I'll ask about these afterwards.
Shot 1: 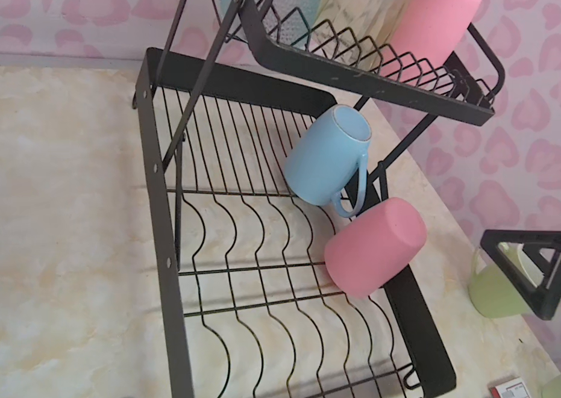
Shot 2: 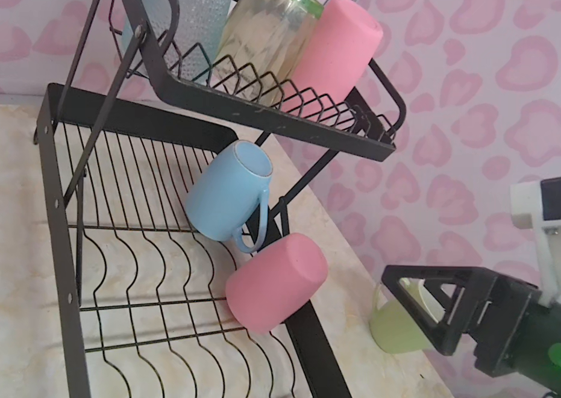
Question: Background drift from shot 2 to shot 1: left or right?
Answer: right

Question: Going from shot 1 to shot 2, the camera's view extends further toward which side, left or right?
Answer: right

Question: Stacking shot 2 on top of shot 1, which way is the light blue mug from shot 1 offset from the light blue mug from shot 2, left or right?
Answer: right

